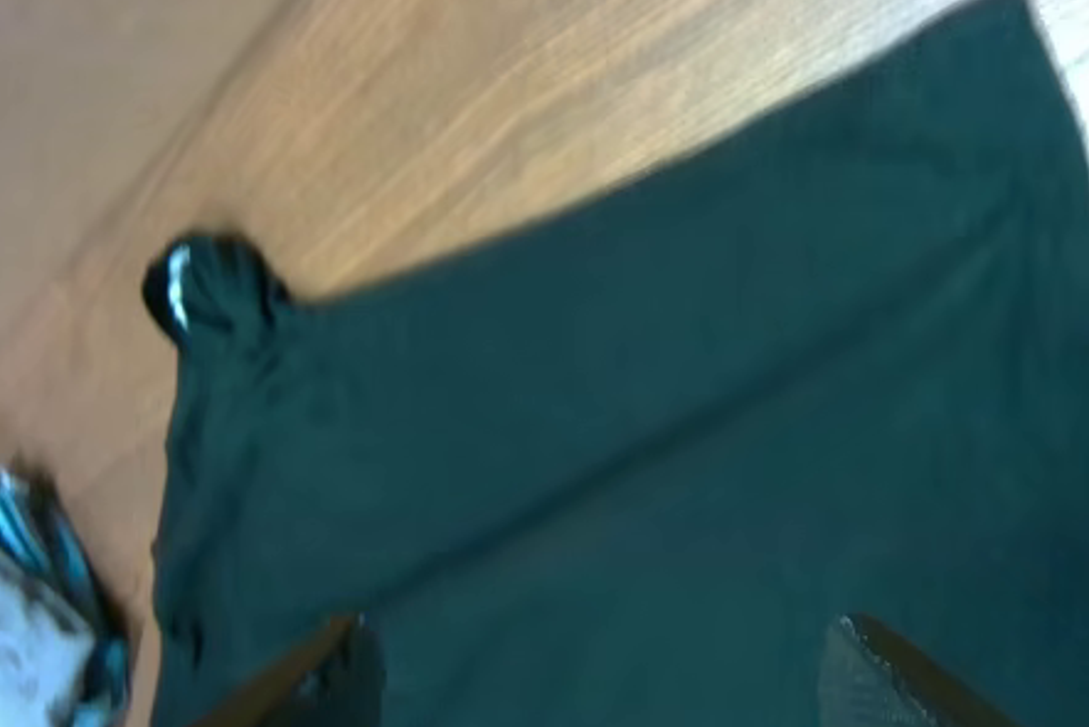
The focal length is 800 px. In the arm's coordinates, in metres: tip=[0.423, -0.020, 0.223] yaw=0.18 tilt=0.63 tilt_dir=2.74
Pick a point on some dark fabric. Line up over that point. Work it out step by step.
Dark fabric: pixel (730, 415)
Going straight down, the gripper lands at: (934, 407)
Offset right in the picture ≈ -0.080 m
Offset up in the picture ≈ -0.010 m
Picture right, in the arm's axes = (cos(yaw), sin(yaw)) = (cos(0.18), sin(0.18)) = (0.984, 0.179)
Picture up, in the arm's axes = (-sin(yaw), cos(yaw)) = (-0.179, 0.984)
Move = offset right × picture right + offset up × picture up = -0.080 × (0.984, 0.179) + (-0.010) × (-0.179, 0.984) = (-0.077, -0.024) m
Goal = tip + move = (0.423, -0.020) + (-0.077, -0.024) = (0.346, -0.044) m
Distance to move = √((-0.077)² + (-0.024)²) = 0.081 m
Already lined up (within 0.02 m)? 0.081 ≥ 0.02, so no
